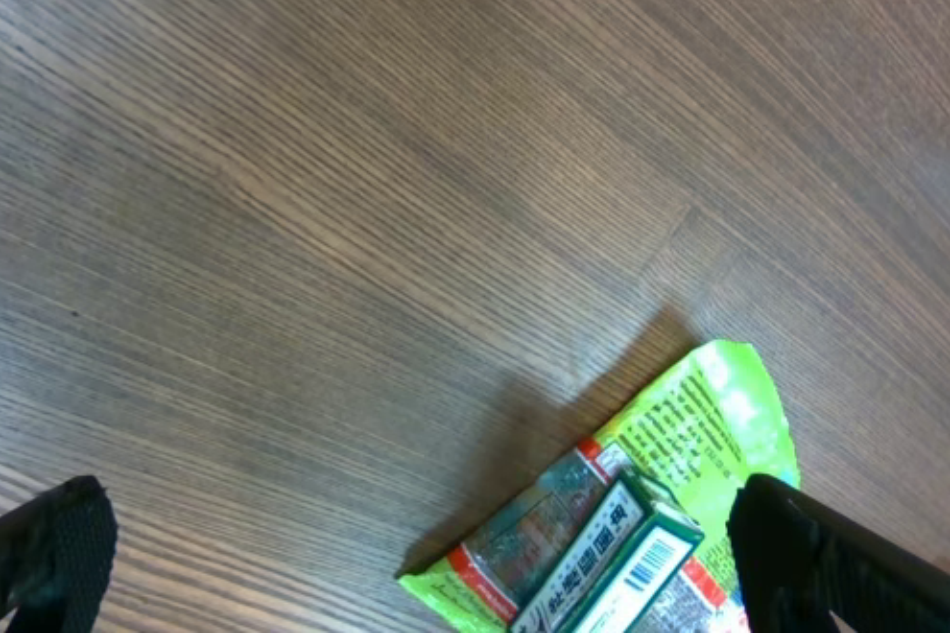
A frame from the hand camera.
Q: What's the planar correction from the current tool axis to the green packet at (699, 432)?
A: right 0.119 meters, then down 0.103 meters
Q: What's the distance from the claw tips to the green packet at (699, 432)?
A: 0.214 meters
